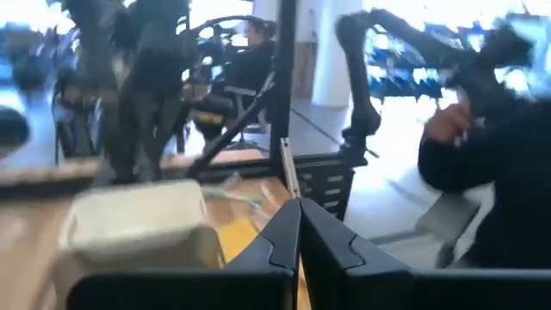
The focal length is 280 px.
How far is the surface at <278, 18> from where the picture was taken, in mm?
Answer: The camera is 596mm from the surface at <278, 18>.
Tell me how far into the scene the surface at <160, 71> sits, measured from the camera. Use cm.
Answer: 34cm.
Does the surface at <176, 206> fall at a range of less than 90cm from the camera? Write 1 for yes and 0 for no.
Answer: 1
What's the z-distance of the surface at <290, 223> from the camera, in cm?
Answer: Estimated at 8cm.
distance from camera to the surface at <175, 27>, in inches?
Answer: 13in from the camera.
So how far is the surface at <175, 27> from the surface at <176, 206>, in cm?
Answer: It's about 28cm.
